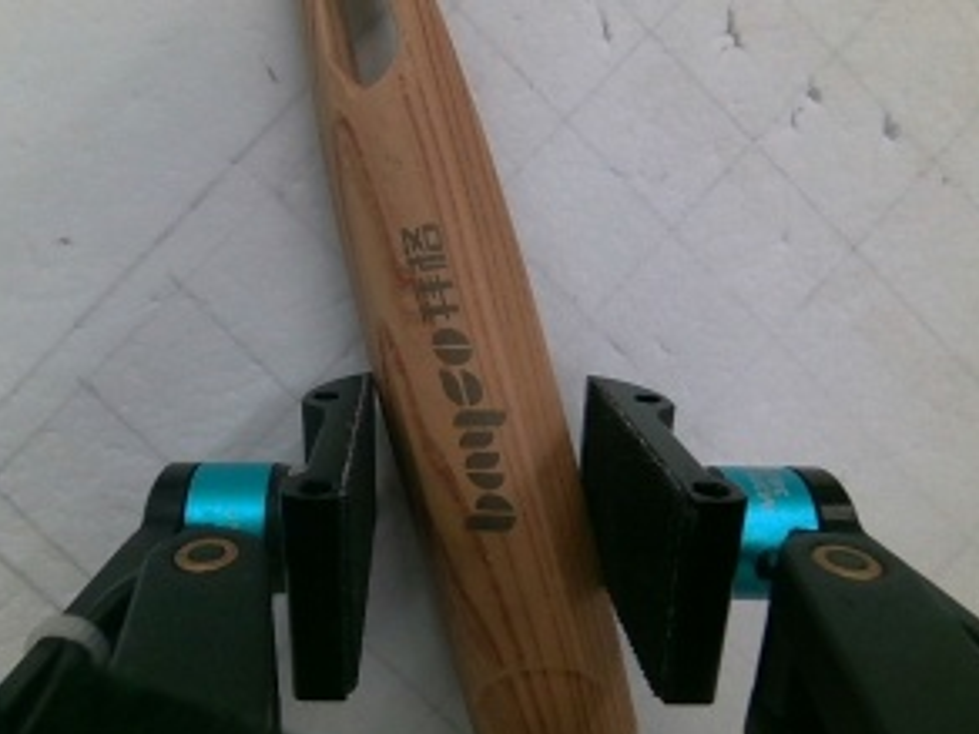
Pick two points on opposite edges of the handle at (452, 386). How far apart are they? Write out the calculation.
Physical size ≈ 1.9 cm
Edge pixels: (383, 405), (548, 360)
Size in the image = √((548 - 383)² + (405 - 360)²) = 171 px
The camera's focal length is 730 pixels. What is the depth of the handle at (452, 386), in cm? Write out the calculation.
Depth = focal length · physical size / size in the image = 730 · 1.9 / 171 = 8.1 cm
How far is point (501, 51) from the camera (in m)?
0.11
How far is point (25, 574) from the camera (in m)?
0.10
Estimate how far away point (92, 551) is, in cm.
10.4
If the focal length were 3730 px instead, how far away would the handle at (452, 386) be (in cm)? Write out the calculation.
Depth = focal length · physical size / size in the image = 3730 · 1.9 / 171 = 41.4 cm
